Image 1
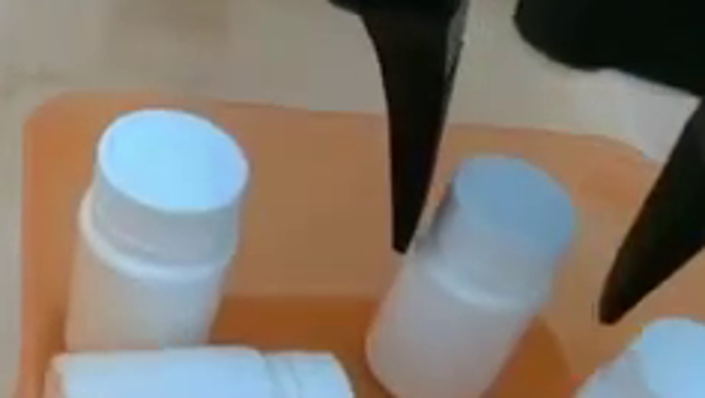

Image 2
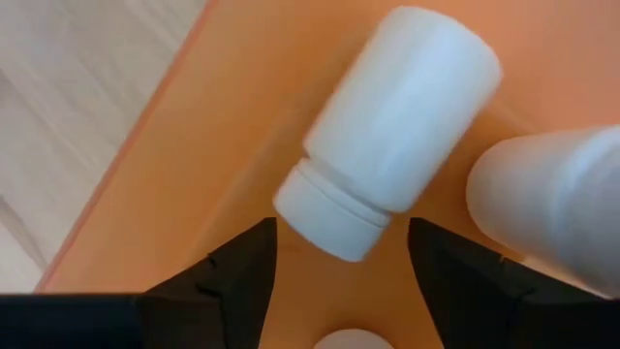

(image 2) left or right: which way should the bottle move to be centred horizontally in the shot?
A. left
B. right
A.
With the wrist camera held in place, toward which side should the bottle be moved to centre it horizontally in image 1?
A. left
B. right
B.
